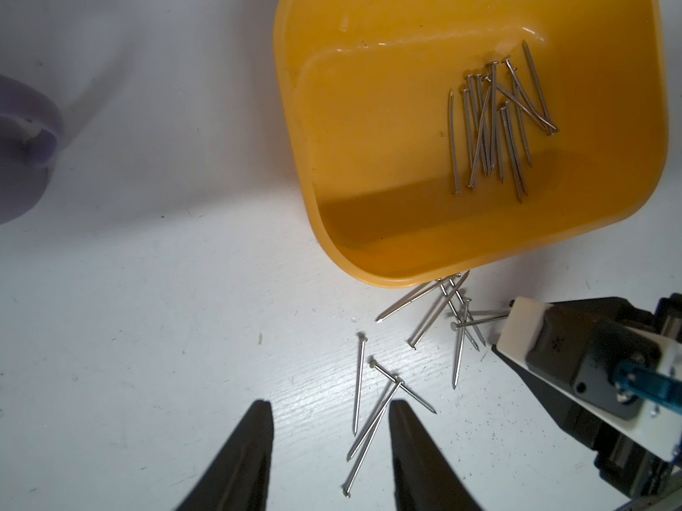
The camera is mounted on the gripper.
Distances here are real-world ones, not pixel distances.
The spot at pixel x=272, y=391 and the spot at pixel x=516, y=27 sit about 32.3 cm from each other.
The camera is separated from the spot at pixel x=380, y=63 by 20.5 cm.
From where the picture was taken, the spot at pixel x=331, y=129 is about 20.2 cm away.
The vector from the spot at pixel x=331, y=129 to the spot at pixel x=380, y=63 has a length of 5.8 cm.
